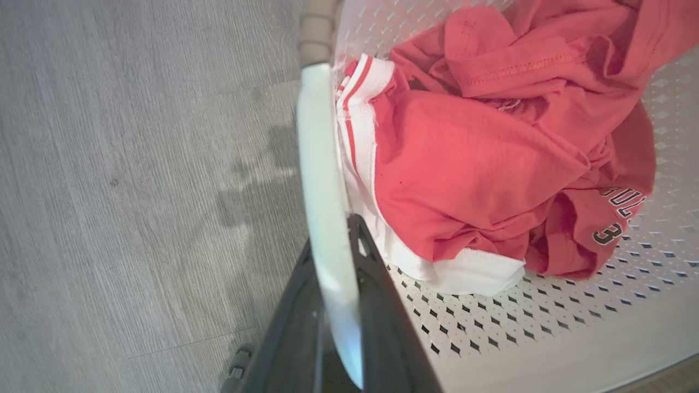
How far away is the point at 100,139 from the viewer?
0.326 meters

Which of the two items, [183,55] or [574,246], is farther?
[183,55]

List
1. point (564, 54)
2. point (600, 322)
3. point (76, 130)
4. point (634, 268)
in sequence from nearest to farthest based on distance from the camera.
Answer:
point (564, 54) < point (600, 322) < point (634, 268) < point (76, 130)

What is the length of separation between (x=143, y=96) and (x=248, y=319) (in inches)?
12.80

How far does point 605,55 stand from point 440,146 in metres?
0.113

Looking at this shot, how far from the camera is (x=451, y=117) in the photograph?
0.543 feet

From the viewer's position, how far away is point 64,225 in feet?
1.077

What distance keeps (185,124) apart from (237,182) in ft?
0.315

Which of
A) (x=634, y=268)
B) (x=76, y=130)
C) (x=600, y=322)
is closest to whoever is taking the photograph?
(x=600, y=322)

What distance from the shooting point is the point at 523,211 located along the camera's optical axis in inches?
7.15

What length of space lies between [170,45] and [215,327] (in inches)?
14.92

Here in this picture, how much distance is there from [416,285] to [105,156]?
1.306 feet

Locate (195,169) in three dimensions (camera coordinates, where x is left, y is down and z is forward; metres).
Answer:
(0.197, -0.024, 0.343)

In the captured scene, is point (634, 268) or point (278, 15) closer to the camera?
point (634, 268)

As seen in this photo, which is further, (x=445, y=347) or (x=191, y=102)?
(x=191, y=102)

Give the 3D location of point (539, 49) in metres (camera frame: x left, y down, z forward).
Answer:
(-0.112, -0.082, 0.153)

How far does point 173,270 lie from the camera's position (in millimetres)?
352

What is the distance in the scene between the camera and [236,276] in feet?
1.192

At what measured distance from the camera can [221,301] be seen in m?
0.365

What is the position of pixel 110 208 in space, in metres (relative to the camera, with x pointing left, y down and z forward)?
(0.306, 0.026, 0.334)

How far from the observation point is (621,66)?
0.503ft

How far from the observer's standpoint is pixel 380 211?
167 mm

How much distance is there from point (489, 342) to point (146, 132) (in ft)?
1.379
